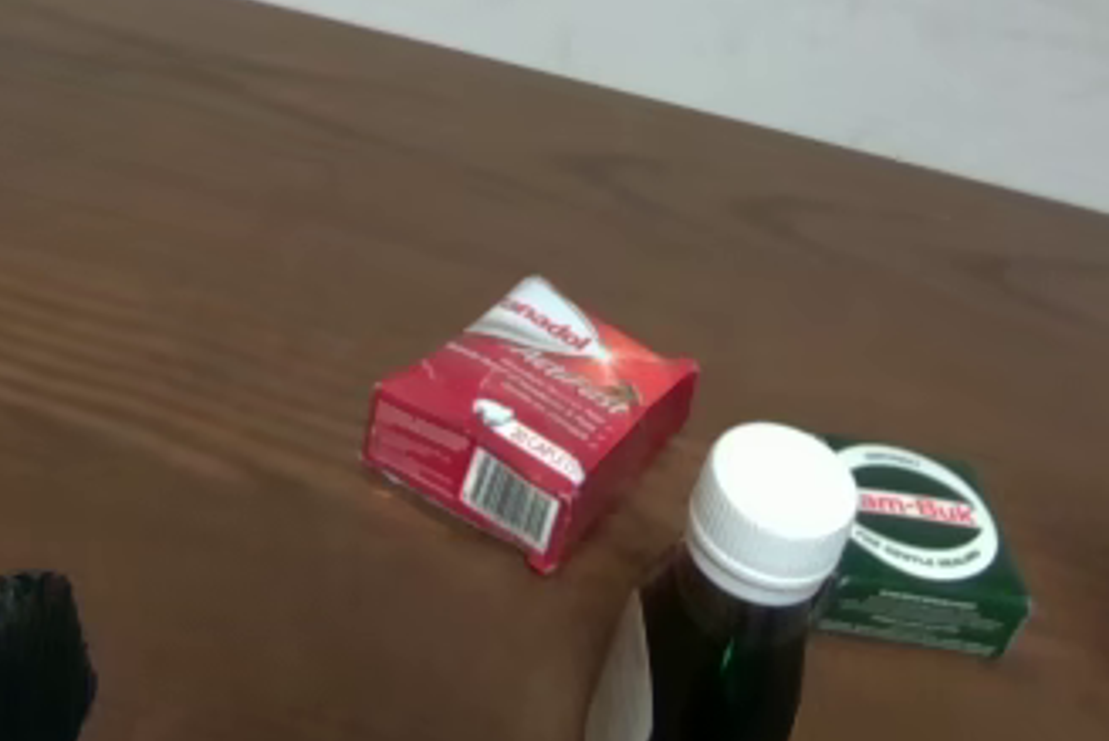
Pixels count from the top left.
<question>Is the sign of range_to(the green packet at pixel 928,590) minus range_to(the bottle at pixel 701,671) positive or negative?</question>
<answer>positive</answer>
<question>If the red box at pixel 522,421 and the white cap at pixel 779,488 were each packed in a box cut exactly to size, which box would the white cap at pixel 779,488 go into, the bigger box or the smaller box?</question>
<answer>the smaller box</answer>
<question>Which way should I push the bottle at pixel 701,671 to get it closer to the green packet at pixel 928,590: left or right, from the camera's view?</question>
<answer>right</answer>
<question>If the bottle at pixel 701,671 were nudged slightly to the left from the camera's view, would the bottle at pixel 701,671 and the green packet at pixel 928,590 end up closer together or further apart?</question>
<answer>further apart</answer>
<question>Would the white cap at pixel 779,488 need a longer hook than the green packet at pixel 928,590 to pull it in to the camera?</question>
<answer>no</answer>
